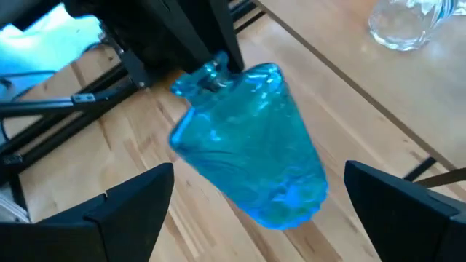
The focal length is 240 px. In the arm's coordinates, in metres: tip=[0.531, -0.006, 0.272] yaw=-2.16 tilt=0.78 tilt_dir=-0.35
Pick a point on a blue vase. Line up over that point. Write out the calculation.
Blue vase: pixel (250, 145)
Spot straight below the gripper: (260, 171)
Offset right in the picture ~ -0.002 m
Offset up in the picture ~ 0.008 m
Picture right, in the arm's axes = (cos(yaw), sin(yaw)) = (cos(-2.16), sin(-2.16)) = (-0.556, -0.831)
Picture up, in the arm's axes = (-sin(yaw), cos(yaw)) = (0.831, -0.556)
Move = offset right * picture right + offset up * picture up = -0.002 * (-0.556, -0.831) + 0.008 * (0.831, -0.556) = (0.008, -0.003) m
Target = tip + move = (0.531, -0.006) + (0.008, -0.003) = (0.539, -0.009) m
Length of the move = sqrt(0.008**2 + (-0.003)**2) = 0.009 m
Lined up before the move (within 0.02 m)? 0.009 < 0.02, so yes
